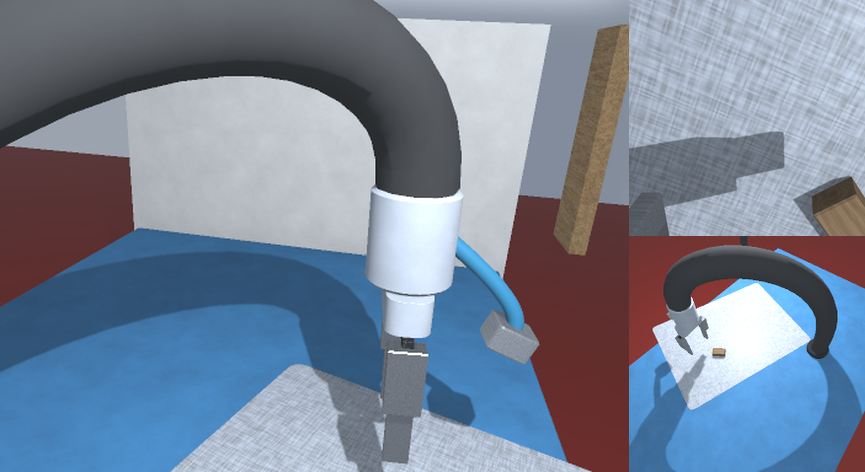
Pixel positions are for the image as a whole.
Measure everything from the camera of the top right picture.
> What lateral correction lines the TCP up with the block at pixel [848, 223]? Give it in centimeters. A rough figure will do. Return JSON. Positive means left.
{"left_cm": -4}
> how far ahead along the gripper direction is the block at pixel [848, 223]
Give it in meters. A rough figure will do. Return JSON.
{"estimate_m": 0.05}
